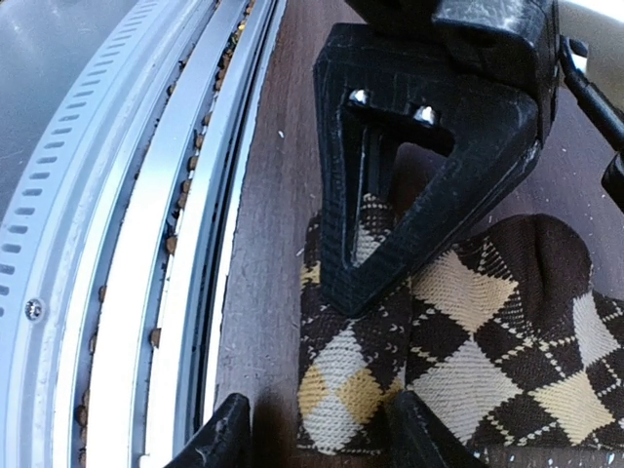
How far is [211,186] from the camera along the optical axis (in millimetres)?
145

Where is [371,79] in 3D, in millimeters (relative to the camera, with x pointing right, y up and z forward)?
(15, 41, 82)

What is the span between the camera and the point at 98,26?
0.215m

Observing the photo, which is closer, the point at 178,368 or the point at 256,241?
the point at 178,368

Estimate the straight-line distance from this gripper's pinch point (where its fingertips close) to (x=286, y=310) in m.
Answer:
0.041

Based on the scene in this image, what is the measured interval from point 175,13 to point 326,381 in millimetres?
283

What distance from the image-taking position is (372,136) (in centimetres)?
10.5

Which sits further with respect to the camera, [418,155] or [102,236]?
[418,155]

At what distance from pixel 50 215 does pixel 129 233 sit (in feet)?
0.174

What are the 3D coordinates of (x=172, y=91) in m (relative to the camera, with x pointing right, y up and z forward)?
(-0.087, 0.085, 0.175)

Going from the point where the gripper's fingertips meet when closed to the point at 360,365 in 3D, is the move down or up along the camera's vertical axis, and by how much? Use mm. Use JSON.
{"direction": "up", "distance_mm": 18}

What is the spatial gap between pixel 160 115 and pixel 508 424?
0.730 feet

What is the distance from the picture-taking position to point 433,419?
0.072m

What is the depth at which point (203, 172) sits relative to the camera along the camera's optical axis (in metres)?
0.147

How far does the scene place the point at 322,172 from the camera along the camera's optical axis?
10.2 cm

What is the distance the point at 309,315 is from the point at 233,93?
0.435 ft

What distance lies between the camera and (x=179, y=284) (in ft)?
0.405

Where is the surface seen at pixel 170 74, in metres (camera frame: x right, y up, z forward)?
(-0.092, 0.099, 0.179)

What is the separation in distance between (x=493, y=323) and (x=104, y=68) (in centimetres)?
27.4

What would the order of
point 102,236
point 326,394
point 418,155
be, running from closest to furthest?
1. point 326,394
2. point 102,236
3. point 418,155

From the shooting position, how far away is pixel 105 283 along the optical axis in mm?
121

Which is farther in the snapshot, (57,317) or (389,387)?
(57,317)

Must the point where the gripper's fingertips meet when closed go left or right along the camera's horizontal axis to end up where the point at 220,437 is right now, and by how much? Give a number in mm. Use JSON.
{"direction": "left", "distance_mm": 25}

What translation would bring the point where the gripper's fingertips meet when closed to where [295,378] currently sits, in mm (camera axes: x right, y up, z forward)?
(-9, 2, 18)

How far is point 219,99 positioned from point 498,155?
0.496ft

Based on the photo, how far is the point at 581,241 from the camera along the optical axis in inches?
4.34

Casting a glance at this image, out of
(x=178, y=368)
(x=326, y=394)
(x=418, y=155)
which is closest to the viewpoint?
(x=326, y=394)
